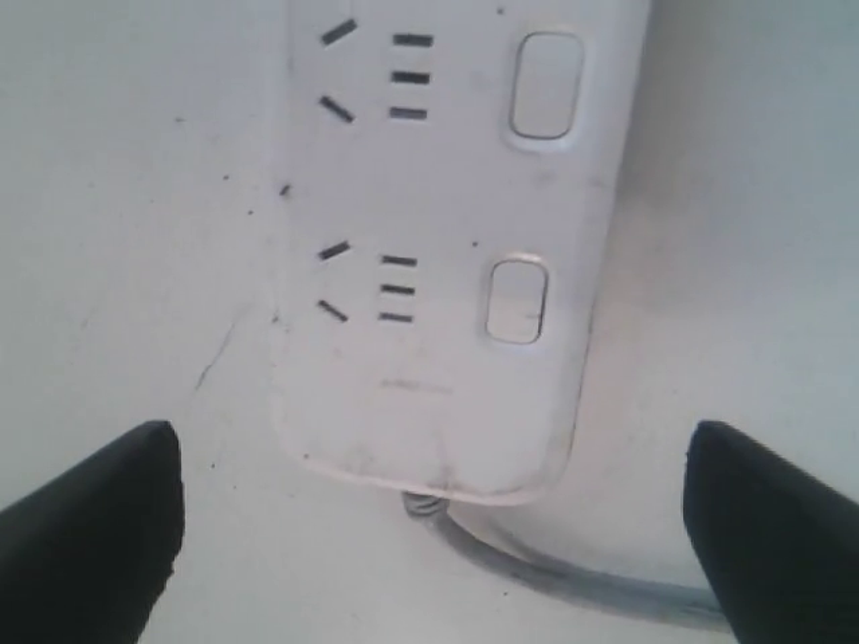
> Where do I need to move, side to side and up and down, to be pointing at the power strip at <458, 128>, in cm? Roughly is fine.
right: 0 / up: 6
> How much more must the gripper move forward for its fingers to be level with the power strip at <458, 128>, in cm? Roughly is fine. Number only.
3
